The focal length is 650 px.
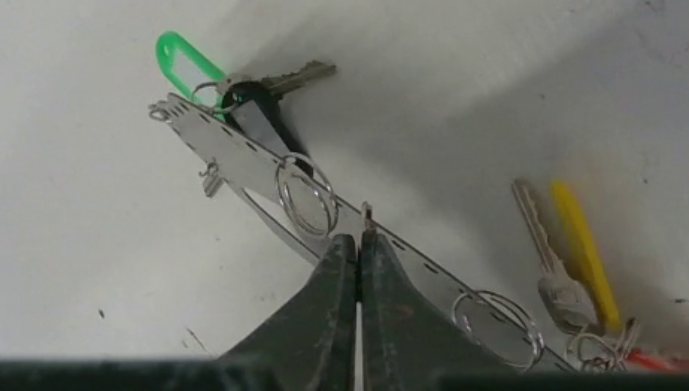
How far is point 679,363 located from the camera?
18.8cm

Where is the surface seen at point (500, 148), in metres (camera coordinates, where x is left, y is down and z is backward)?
(-0.048, -0.015, -0.197)

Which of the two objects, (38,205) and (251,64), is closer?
(251,64)

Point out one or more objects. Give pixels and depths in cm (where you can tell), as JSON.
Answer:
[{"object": "green tag", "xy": [181, 60], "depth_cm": 27.5}, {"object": "yellow tag", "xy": [583, 236], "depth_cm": 18.9}, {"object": "black tag", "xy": [263, 117], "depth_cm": 24.9}, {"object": "keyring", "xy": [498, 327]}, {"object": "red tag", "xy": [656, 361]}]

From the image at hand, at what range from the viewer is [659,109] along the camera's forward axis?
16.2 cm

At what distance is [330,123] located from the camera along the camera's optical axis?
0.24m

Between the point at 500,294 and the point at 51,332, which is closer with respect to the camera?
the point at 500,294

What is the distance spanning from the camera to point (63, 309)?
0.49m

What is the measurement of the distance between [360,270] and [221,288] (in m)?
0.23

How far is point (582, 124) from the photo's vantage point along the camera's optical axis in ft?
0.58

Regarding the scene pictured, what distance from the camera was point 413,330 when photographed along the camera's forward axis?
88 millimetres

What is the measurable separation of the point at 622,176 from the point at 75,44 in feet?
0.88

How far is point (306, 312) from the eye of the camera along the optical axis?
0.10 metres

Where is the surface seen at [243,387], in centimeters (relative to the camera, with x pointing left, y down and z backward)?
(0.5, 1.0, -3.3)

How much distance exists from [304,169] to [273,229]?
0.131 feet

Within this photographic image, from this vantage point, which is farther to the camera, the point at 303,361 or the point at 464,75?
the point at 464,75

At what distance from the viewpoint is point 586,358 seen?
0.662 feet

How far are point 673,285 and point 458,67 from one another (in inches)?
3.48
